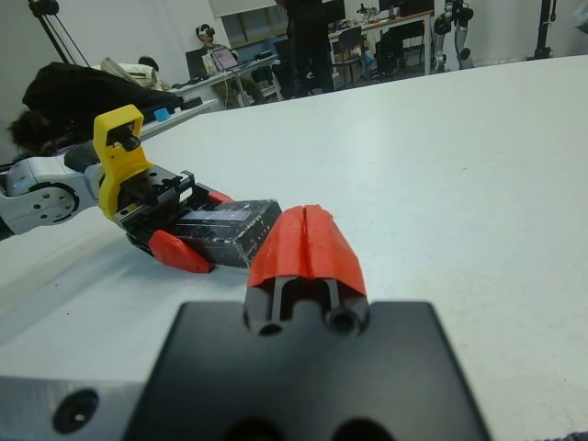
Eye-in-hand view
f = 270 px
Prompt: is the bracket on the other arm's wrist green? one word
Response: Yellow

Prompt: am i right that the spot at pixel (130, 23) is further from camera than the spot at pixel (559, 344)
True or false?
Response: true

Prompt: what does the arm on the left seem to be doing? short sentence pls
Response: It seems to be gripping a dark rectangular object, maybe to move it or hand it over.

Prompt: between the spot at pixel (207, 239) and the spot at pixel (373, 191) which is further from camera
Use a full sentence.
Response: Of the spot at pixel (207, 239) and the spot at pixel (373, 191), the one sitting further away is the spot at pixel (373, 191).

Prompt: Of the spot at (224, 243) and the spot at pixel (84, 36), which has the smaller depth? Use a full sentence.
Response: Of the spot at (224, 243) and the spot at pixel (84, 36), the one in front from the camera's view is the spot at (224, 243).

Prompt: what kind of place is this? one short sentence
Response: It looks like a robotics lab or office with a big white table.

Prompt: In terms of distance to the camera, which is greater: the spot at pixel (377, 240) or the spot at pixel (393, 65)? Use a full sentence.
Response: Between the spot at pixel (377, 240) and the spot at pixel (393, 65), the greater distance from the camera belongs to the spot at pixel (393, 65).

